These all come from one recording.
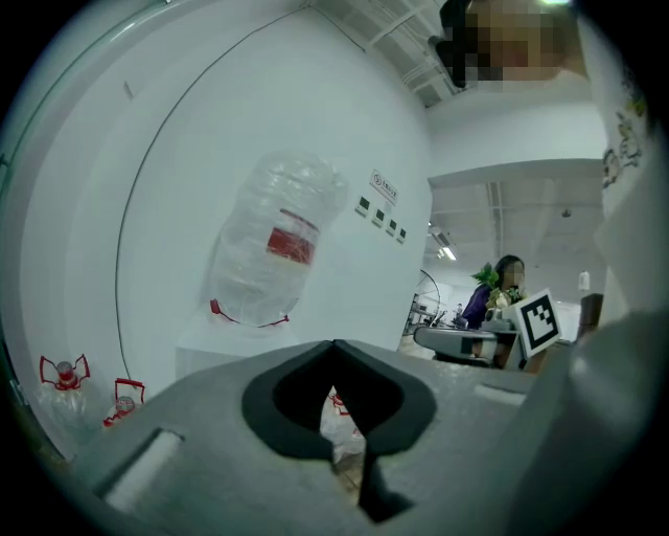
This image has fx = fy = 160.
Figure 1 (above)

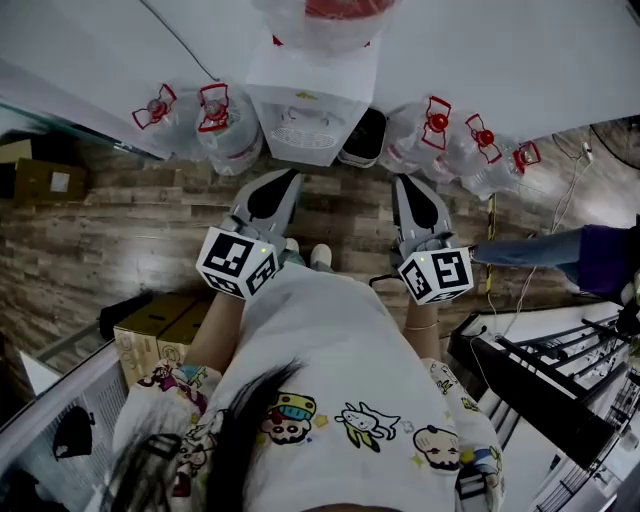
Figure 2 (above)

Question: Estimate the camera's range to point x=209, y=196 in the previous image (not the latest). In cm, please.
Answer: 40.8 centimeters

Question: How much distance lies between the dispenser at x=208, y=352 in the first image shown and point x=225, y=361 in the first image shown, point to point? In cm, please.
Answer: 3.8 centimeters

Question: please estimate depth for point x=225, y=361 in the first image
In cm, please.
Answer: 24.8 centimeters

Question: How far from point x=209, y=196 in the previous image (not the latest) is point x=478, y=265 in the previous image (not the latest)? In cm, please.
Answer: 715.2 centimeters

